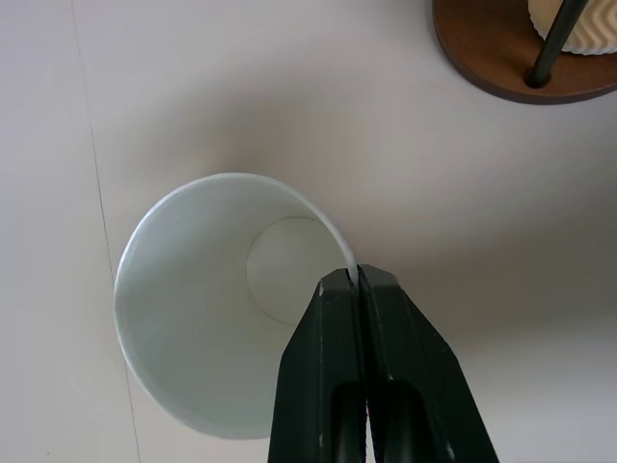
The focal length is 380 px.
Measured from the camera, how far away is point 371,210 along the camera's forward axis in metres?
0.19

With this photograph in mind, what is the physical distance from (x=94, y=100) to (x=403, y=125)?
20.0 centimetres

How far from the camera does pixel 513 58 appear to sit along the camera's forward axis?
0.569ft

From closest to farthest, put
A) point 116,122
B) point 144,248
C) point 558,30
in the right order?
point 144,248, point 558,30, point 116,122

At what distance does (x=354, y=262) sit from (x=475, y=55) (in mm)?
142

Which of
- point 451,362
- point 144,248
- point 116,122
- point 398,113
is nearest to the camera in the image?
point 451,362

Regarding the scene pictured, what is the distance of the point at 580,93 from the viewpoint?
16.4cm

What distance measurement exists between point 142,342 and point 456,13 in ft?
0.64

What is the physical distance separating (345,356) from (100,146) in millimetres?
243

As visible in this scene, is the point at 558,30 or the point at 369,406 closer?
the point at 369,406

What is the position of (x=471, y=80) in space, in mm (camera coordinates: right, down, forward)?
(79, -74, 182)

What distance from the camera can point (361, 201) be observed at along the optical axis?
190 mm

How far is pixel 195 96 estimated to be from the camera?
0.22 meters

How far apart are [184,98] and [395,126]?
0.12m

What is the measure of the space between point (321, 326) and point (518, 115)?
152 millimetres

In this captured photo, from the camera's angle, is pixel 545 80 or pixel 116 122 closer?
pixel 545 80

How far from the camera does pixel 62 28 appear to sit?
0.26 metres

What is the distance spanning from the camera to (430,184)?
18.0 cm

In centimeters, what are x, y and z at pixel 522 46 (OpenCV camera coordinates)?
(9.8, -8.6, 17.3)

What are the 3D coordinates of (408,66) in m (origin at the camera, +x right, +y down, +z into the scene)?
(0.048, -0.081, 0.182)

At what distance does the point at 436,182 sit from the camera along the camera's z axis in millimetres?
179

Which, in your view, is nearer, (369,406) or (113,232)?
(369,406)

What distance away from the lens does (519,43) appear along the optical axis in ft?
0.57
